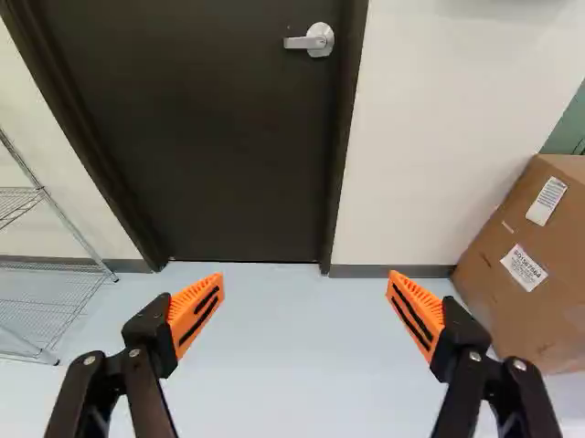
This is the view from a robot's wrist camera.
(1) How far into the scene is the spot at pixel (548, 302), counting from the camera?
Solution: 66.9 cm.
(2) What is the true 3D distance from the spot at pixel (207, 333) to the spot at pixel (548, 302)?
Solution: 124.9 cm.
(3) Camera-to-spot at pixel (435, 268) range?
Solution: 113.4 cm.
